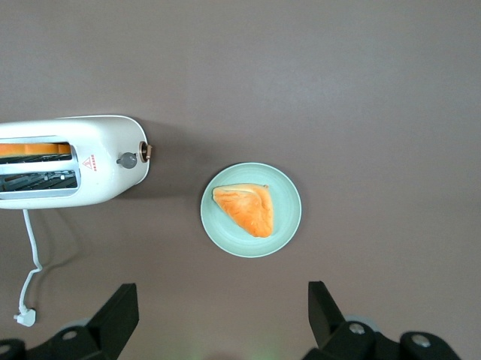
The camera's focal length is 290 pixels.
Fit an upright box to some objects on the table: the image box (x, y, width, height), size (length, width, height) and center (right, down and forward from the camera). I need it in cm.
1. light green plate: [201, 163, 100, 94]; [19.6, 19.2, 1.7]; [2.1, 6.3, 58.9] cm

